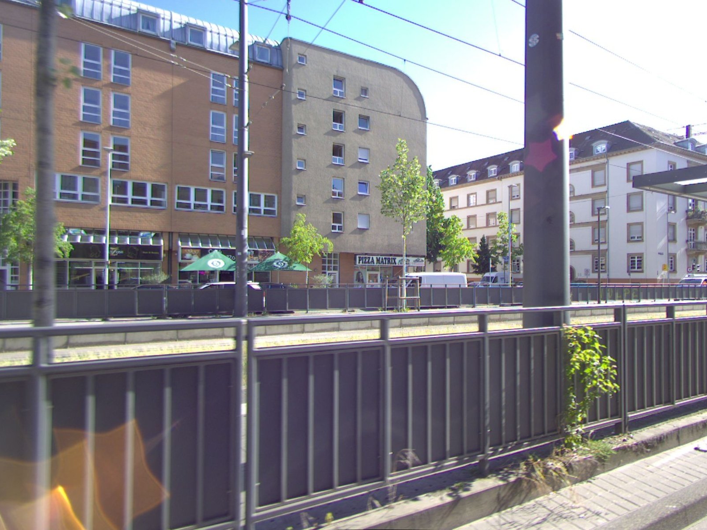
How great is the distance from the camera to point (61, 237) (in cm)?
2382

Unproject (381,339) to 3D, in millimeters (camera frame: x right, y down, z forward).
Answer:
(616, 1539, 9300)

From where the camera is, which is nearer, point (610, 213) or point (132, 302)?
point (132, 302)

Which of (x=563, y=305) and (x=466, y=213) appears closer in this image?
(x=563, y=305)

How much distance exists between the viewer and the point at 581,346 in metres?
3.02

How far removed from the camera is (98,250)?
1141 inches

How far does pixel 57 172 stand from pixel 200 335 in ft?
81.3

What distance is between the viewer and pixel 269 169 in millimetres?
34430

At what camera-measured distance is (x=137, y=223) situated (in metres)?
30.4

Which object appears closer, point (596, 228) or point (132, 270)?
point (132, 270)

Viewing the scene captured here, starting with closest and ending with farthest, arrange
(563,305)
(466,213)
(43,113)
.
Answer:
(43,113)
(563,305)
(466,213)

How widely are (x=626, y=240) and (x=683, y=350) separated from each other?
49610 millimetres

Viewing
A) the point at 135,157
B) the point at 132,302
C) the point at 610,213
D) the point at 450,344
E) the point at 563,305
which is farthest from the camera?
the point at 610,213

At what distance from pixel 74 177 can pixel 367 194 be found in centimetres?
2074

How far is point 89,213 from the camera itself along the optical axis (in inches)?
1151

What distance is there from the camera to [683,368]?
12.2 ft

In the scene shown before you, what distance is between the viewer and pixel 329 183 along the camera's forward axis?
3596 centimetres

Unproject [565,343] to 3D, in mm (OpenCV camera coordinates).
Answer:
(1461, 523, 2897)

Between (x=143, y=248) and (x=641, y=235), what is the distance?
153 ft

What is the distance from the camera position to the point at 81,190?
95.8 feet

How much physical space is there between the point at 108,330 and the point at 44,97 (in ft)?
27.4

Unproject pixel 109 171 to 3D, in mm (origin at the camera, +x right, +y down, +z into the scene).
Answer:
(-15903, -5867, 29722)

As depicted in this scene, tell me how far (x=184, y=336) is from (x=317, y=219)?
2567 centimetres
